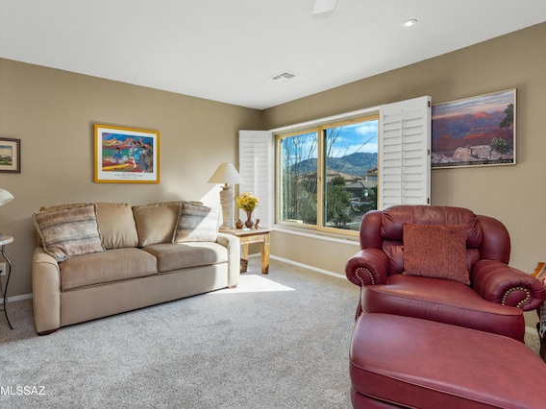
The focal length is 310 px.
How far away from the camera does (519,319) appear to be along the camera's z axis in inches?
68.3

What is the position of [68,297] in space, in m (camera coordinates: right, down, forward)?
(-1.68, 0.76, 2.56)

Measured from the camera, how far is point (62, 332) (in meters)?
2.51

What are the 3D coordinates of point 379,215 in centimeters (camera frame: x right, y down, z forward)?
(93, 10, 276)

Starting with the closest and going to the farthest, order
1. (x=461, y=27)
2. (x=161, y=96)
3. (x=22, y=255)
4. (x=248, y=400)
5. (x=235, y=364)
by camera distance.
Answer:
(x=248, y=400) → (x=235, y=364) → (x=461, y=27) → (x=22, y=255) → (x=161, y=96)

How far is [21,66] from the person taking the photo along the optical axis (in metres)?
3.19

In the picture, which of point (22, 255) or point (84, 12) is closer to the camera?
point (84, 12)

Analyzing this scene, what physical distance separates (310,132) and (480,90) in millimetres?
2170

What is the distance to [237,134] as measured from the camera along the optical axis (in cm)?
497

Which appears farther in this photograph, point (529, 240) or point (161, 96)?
point (161, 96)

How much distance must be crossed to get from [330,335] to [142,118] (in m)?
3.39

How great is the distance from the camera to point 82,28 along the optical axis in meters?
2.55

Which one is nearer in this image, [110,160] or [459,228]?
[459,228]

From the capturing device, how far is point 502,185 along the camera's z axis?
2.73 metres

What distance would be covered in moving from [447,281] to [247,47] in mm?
2579

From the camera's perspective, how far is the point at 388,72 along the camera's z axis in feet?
11.5

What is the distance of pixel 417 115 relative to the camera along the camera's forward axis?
10.3 ft

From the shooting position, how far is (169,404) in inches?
65.5

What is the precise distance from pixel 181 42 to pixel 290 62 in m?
1.12

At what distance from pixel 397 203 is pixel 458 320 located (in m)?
1.66

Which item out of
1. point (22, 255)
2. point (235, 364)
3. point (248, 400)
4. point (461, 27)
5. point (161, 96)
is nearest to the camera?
point (248, 400)

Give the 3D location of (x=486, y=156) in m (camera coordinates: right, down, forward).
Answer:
(1.89, -0.43, 2.80)

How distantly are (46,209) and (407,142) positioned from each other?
3690mm
